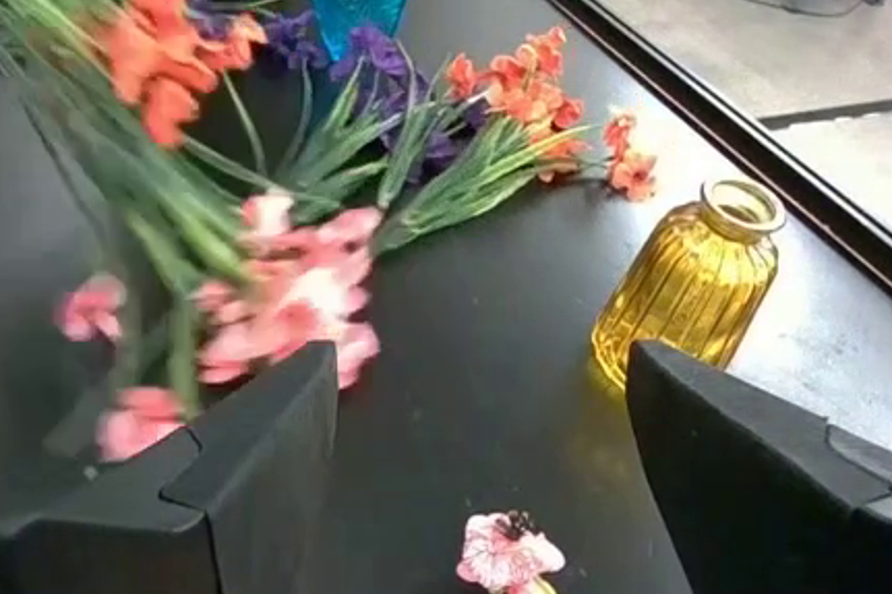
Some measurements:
[request] How far is the fingertip position from the yellow vase @ (698,278)?
[reply] about 19.6 centimetres
